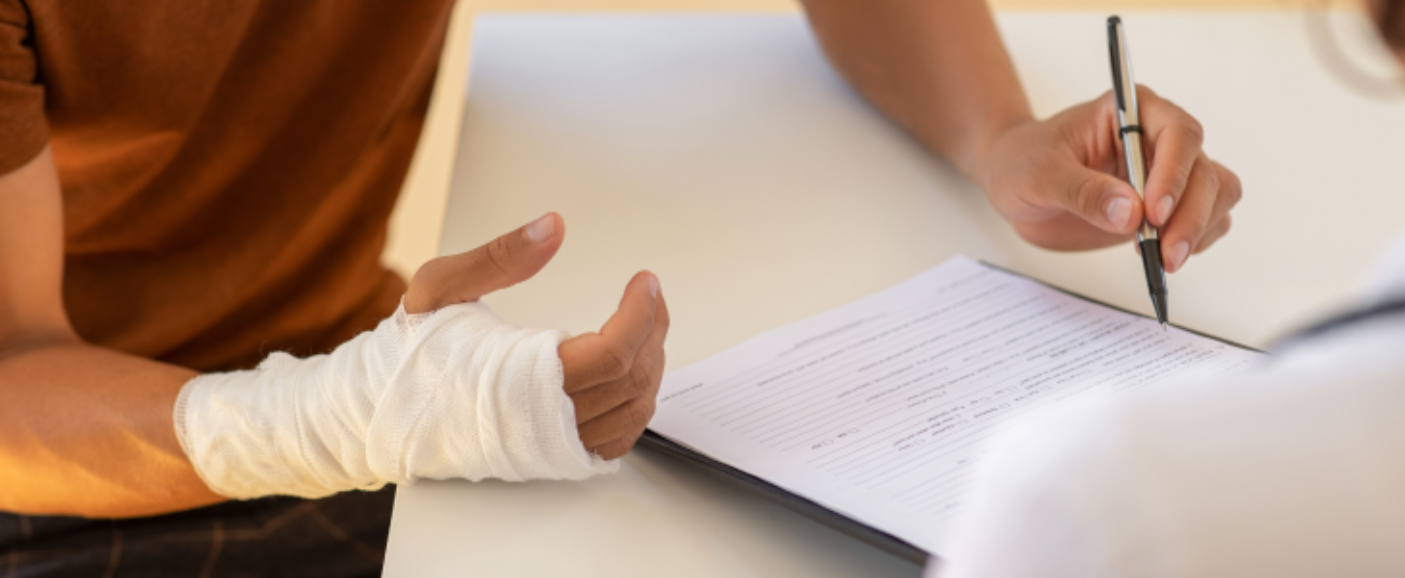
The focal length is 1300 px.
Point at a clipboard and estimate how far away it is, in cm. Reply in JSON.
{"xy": [817, 509], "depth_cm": 52.9}
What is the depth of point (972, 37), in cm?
82.5
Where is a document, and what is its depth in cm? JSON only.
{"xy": [915, 390], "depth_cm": 59.0}
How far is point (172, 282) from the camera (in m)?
0.833
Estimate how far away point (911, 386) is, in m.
0.592
